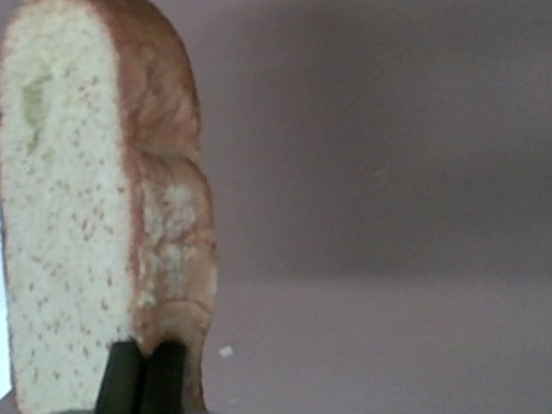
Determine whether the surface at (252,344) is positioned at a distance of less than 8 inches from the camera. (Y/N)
N
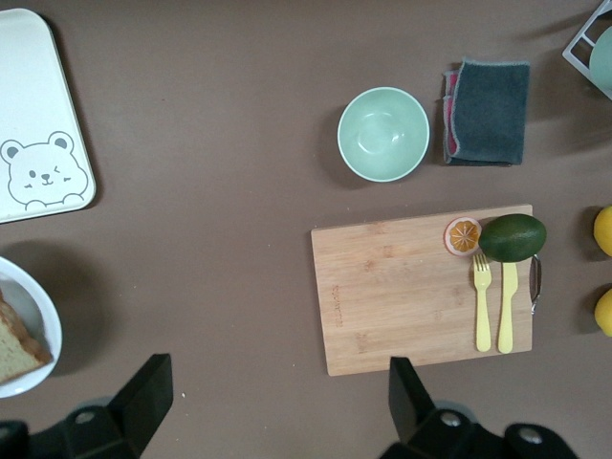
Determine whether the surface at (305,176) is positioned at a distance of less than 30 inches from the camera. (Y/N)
Y
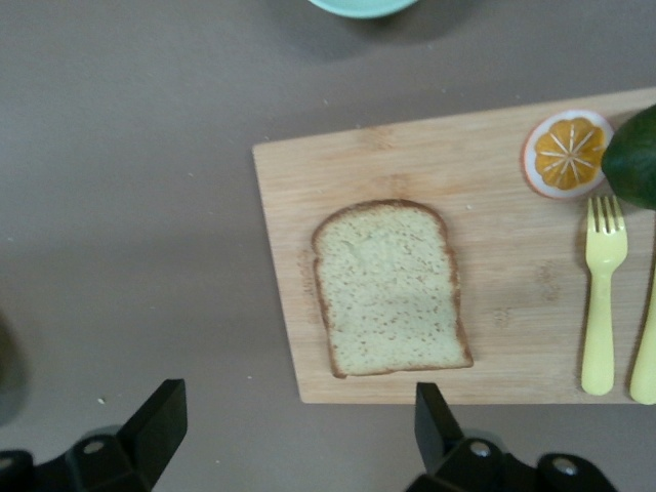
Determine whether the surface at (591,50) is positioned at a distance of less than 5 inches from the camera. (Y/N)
N
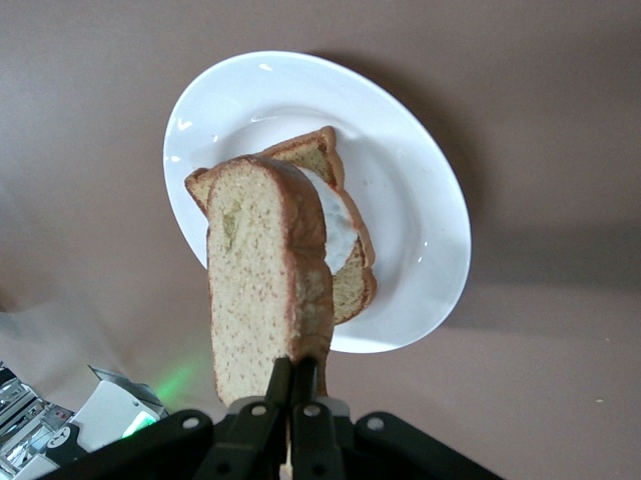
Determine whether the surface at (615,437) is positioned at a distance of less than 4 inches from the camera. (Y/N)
N
